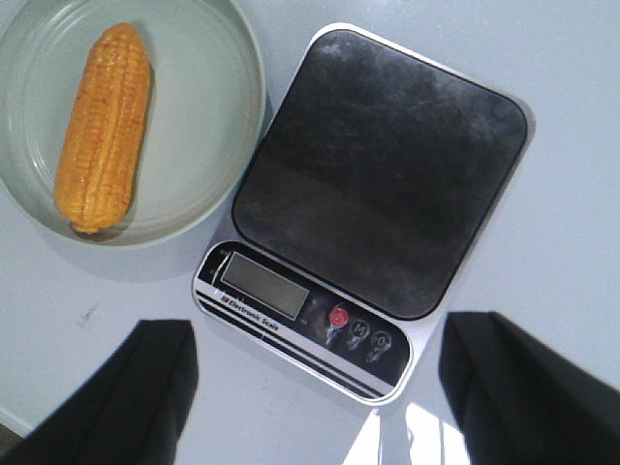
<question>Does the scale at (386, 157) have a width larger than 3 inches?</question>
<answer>yes</answer>
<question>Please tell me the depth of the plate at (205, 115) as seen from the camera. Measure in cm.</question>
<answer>around 33.0 centimeters</answer>
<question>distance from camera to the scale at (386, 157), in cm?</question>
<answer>around 28.1 centimeters</answer>
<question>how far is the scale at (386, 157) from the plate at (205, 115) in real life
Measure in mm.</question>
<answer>around 131 millimeters</answer>
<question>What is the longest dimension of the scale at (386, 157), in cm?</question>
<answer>around 19.8 centimeters</answer>
